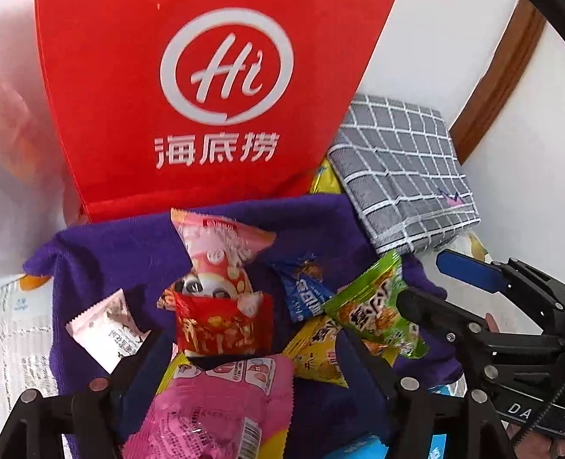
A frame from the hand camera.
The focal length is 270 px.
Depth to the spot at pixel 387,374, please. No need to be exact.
I'd estimate 76mm.
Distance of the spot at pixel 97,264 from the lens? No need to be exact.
Approximately 180mm.
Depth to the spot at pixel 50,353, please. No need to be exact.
Roughly 116mm from the viewpoint.
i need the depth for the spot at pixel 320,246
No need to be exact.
Looks like 271mm.
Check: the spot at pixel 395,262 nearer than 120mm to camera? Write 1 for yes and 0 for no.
0
